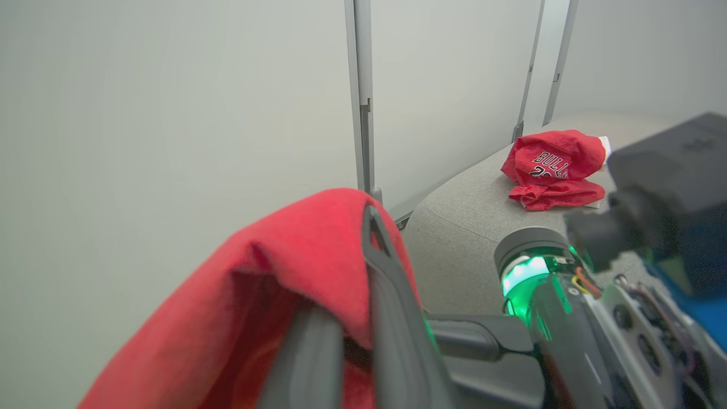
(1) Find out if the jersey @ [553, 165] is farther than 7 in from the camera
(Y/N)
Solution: Y.
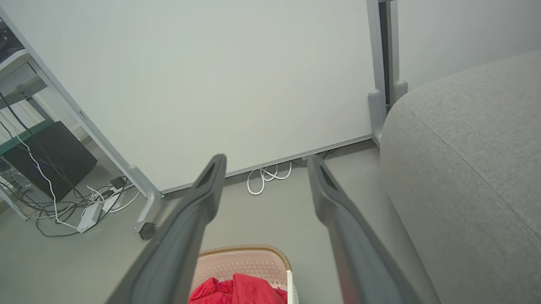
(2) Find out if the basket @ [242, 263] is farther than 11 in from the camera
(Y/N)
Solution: Y.
